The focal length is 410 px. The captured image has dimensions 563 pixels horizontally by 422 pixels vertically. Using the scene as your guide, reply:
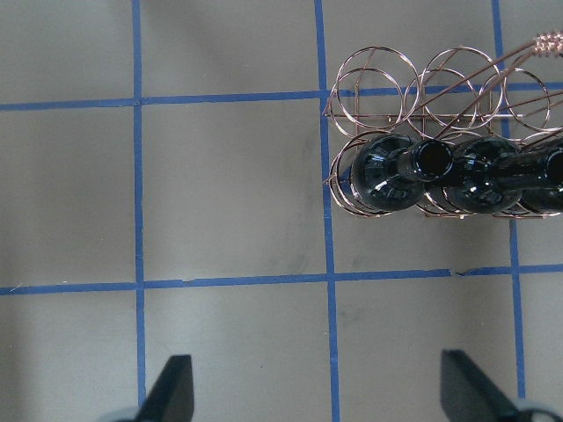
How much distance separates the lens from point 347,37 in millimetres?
533

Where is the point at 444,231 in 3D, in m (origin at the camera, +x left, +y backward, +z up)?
(-0.203, -0.523, -0.030)

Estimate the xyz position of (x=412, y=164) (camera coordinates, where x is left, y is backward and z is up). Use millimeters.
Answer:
(-88, -287, 31)

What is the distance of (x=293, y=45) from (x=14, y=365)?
1.794ft

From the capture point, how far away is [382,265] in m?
0.521

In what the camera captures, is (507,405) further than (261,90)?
No

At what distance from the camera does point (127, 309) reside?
20.38 inches

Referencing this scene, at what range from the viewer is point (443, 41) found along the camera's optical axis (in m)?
0.534

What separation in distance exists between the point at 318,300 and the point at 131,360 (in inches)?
9.80

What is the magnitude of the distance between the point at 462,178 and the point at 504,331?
0.885 feet

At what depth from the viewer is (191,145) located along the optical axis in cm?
52.7

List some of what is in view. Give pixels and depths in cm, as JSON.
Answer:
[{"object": "bottle mouths", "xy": [433, 160], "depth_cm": 27.5}]

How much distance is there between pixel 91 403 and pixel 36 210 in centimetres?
25.6

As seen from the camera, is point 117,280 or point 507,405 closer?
point 507,405

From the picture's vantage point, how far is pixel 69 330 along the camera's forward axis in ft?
1.695

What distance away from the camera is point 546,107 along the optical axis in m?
0.526

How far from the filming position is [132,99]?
0.529m
